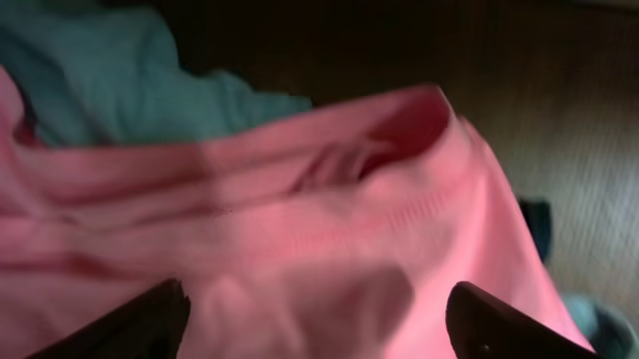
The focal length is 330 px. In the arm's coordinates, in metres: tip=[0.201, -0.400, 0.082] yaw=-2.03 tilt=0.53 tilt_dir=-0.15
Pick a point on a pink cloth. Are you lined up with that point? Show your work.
Pink cloth: at (320, 219)
Spot straight below the gripper: (333, 270)
Error right in the picture ≈ -0.005 m
Error up in the picture ≈ 0.021 m
Picture right, in the arm's axes = (cos(yaw), sin(yaw)) = (cos(-2.03), sin(-2.03)) = (-0.443, -0.896)
Picture up, in the arm's axes = (-sin(yaw), cos(yaw)) = (0.896, -0.443)
Move = error right · picture right + error up · picture up = -0.005 · (-0.443, -0.896) + 0.021 · (0.896, -0.443) = (0.021, -0.005) m
New position = tip + move = (0.201, -0.400) + (0.021, -0.005) = (0.222, -0.405) m
Length of the move = √(0.021² + (-0.005)²) = 0.022 m
Lined up (within 0.02 m)? 0.022 ≥ 0.02, so no
